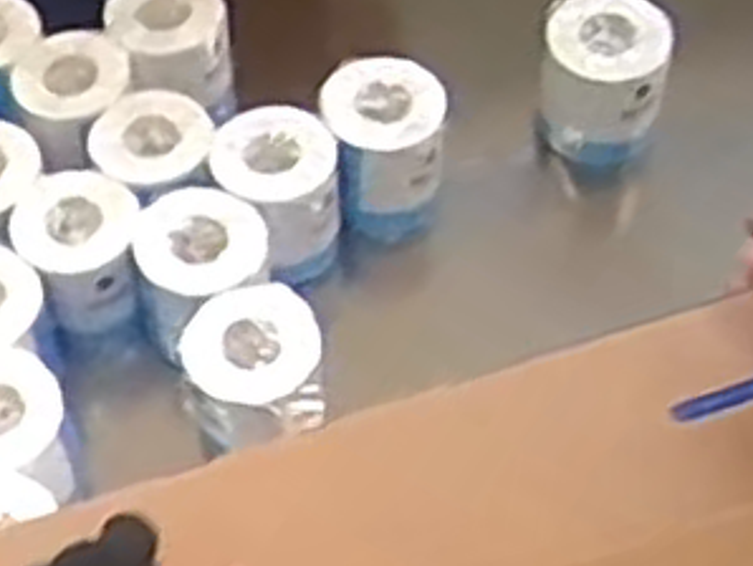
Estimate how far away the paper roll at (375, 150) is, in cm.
120.5
